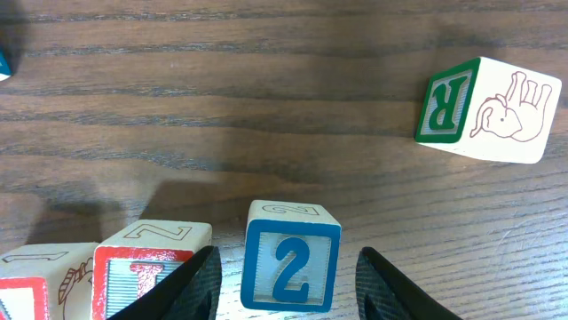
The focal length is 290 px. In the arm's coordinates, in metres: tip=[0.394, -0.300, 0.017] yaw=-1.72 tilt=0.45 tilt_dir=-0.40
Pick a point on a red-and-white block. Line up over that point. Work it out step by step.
Red-and-white block: at (46, 270)
Going straight down, the gripper lands at: (283, 262)
Offset right in the picture ≈ -0.073 m
Offset up in the picture ≈ -0.001 m
Picture right, in the arm's axes = (cos(yaw), sin(yaw)) = (cos(-1.72), sin(-1.72)) = (-0.149, -0.989)
Picture up, in the arm's axes = (-sin(yaw), cos(yaw)) = (0.989, -0.149)
Move = offset right × picture right + offset up × picture up = -0.073 × (-0.149, -0.989) + (-0.001) × (0.989, -0.149) = (0.010, 0.072) m
Target = tip + move = (0.394, -0.300) + (0.010, 0.072) = (0.404, -0.228) m
Distance to move = √(0.010² + 0.072²) = 0.073 m
Lined up before moving (within 0.02 m)? 0.073 ≥ 0.02, so no
